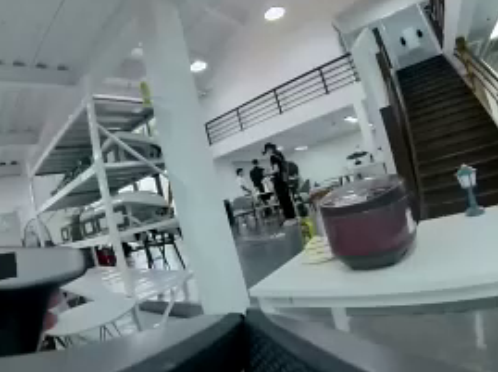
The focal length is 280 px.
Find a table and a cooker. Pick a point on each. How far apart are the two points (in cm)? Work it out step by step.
Table: pixel (473, 254), depth: about 59.8 cm
Cooker: pixel (371, 223), depth: about 68.9 cm
Offset across the image: about 27.4 cm
Depth offset = 68.9 - 59.8 = 9.1 cm
Total distance = sqrt(offset across the image^2 + depth offset^2) = sqrt(27.4^2 + 9.1^2) = 28.9 cm
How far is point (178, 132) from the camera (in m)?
1.818
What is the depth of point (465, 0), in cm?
268.7
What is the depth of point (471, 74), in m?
3.628
